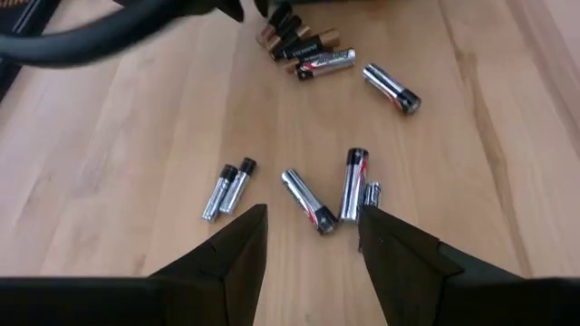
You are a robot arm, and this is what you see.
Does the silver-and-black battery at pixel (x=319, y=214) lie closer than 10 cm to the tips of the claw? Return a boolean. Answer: true
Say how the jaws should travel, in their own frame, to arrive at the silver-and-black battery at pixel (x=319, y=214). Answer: 0.6 cm to the right, 3.5 cm down, 6.4 cm forward
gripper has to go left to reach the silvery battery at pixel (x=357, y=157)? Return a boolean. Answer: false
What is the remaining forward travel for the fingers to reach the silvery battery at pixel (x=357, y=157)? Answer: approx. 8.6 cm
